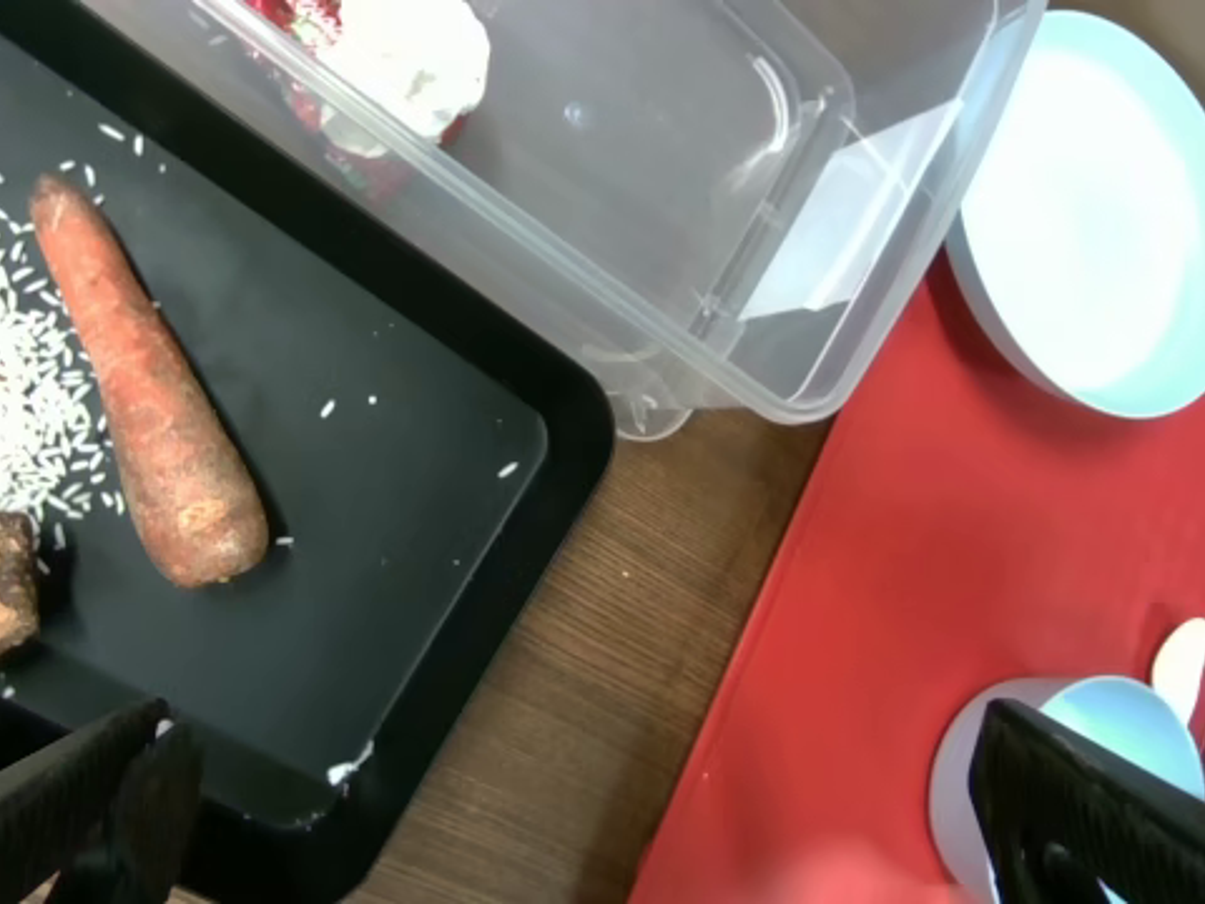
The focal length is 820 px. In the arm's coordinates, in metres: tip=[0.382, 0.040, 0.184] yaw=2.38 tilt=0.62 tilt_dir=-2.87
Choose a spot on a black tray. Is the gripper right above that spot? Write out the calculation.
Black tray: pixel (312, 661)
Where the gripper would land: (382, 585)
Error right in the image ≈ -0.023 m
Error up in the image ≈ -0.024 m
Image right, in the arm's axes = (cos(yaw), sin(yaw)) = (cos(2.38), sin(2.38)) = (-0.724, 0.690)
Image up, in the arm's axes = (-sin(yaw), cos(yaw)) = (-0.690, -0.724)
Move = error right * image right + error up * image up = -0.023 * (-0.724, 0.690) + (-0.024) * (-0.690, -0.724) = (0.033, 0.002) m
Goal = tip + move = (0.382, 0.040) + (0.033, 0.002) = (0.415, 0.042) m
Length of the move = sqrt(0.033^2 + 0.002^2) = 0.033 m
Lined up (within 0.02 m)? 0.033 >= 0.02, so no
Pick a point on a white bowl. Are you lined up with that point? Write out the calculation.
White bowl: pixel (1098, 249)
Where the gripper would land: (382, 585)
Error right in the image ≈ 0.329 m
Error up in the image ≈ 0.153 m
Image right, in the arm's axes = (cos(yaw), sin(yaw)) = (cos(2.38), sin(2.38)) = (-0.724, 0.690)
Image up, in the arm's axes = (-sin(yaw), cos(yaw)) = (-0.690, -0.724)
Move = error right * image right + error up * image up = 0.329 * (-0.724, 0.690) + 0.153 * (-0.690, -0.724) = (-0.344, 0.116) m
Goal = tip + move = (0.382, 0.040) + (-0.344, 0.116) = (0.038, 0.156) m
Length of the move = sqrt((-0.344)^2 + 0.116^2) = 0.363 m
Lined up (within 0.02 m)? 0.363 >= 0.02, so no
